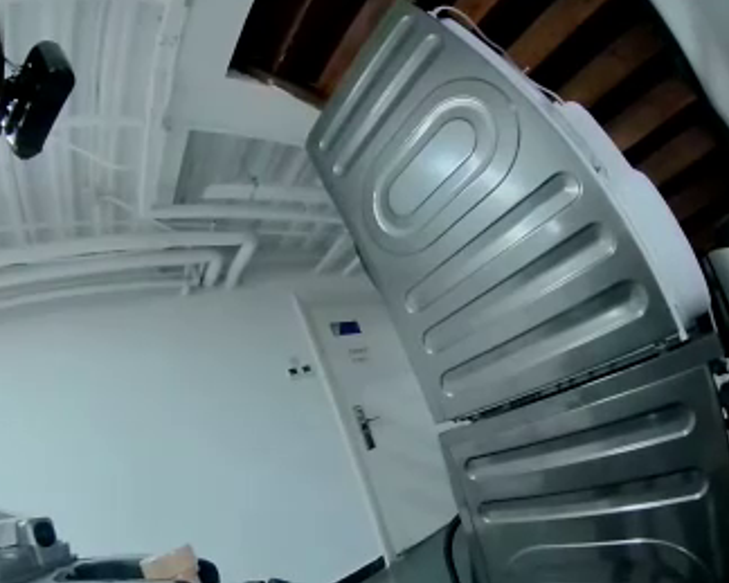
sensor-to-surface at 401,196 distance: 0.78 m.
camera depth of the surface at 7,386: 1.14 m.
the surface at 7,307 depth: 1.35 m.
sensor-to-surface at 237,181 distance: 1.86 m.
the surface at 352,509–the surface at 7,307 distance: 2.56 m.
deeper of the surface at 352,509 and the surface at 169,424: The surface at 352,509.
the surface at 408,482 z distance from camera: 2.28 m.
